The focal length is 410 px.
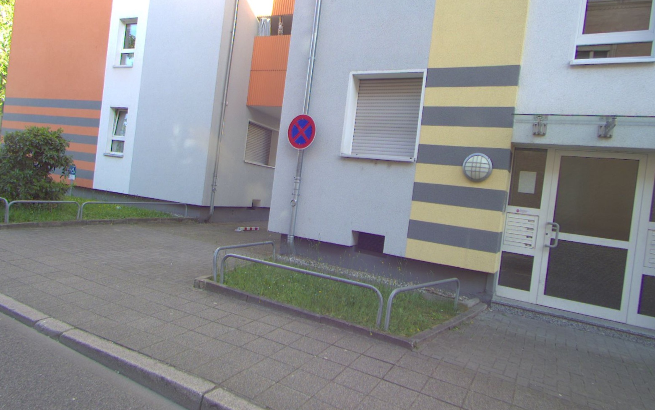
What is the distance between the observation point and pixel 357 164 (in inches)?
269

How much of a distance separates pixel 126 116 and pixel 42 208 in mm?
5379

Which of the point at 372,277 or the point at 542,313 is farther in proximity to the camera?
the point at 372,277

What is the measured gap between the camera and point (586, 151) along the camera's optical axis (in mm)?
5804

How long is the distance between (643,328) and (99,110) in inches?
577

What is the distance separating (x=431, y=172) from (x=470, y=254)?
128 centimetres

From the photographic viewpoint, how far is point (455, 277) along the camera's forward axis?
6.21 metres

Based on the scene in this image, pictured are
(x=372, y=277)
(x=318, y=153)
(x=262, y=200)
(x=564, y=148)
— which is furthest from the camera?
(x=262, y=200)

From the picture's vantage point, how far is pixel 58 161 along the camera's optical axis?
355 inches

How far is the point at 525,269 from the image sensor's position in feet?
20.0

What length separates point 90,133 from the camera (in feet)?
44.2

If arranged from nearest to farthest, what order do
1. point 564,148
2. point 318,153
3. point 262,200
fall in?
point 564,148 → point 318,153 → point 262,200

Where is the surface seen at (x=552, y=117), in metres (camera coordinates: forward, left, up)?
(5.65, -2.98, 1.11)

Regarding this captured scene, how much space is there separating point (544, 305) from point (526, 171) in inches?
71.7

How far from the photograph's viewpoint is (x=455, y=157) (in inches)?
241

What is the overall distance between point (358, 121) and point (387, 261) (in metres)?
2.34

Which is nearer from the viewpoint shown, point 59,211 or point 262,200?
point 59,211

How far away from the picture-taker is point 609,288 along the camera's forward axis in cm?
562

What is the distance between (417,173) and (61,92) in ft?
44.5

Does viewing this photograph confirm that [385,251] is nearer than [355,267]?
Yes

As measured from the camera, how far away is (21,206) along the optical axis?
872 cm

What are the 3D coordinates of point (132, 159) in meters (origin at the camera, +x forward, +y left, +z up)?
(12.71, 6.15, 1.36)

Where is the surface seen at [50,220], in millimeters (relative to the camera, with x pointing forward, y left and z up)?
(8464, 5871, -313)
